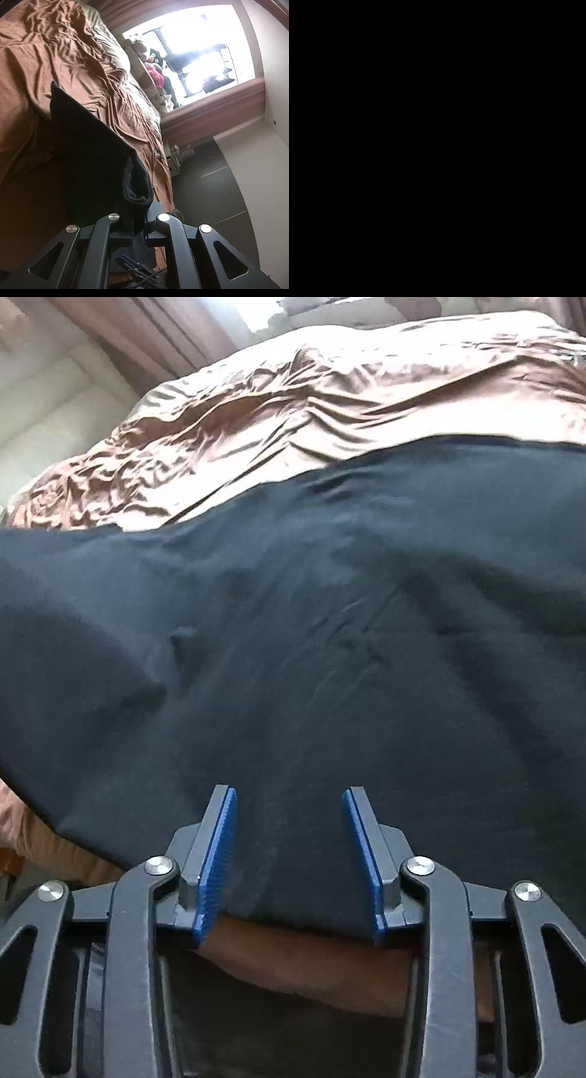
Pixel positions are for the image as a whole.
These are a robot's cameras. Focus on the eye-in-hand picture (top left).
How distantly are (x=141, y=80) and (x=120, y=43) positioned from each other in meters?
0.528

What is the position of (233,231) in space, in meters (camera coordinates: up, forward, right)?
(-0.929, 1.058, 1.011)

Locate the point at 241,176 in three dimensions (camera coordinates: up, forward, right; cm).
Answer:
(-39.0, 144.1, 128.4)

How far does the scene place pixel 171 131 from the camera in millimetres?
1855

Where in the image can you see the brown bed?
(3, 93)

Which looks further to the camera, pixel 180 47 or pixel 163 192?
pixel 180 47

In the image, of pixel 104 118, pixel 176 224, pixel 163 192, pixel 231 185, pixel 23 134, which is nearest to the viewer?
pixel 176 224

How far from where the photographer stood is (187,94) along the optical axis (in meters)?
2.312

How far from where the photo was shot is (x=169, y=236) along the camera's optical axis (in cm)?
6.2

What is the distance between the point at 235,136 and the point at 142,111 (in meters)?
1.718

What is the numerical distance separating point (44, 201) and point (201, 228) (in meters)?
0.240

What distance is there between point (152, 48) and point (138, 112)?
156.7 centimetres

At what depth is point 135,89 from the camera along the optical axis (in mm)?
1215

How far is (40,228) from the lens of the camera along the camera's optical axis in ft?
0.468

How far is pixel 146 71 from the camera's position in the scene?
4.823 ft

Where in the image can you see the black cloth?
[92, 156]

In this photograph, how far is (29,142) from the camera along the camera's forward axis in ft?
0.621

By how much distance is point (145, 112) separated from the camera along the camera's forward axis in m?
1.150

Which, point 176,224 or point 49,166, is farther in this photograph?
point 49,166
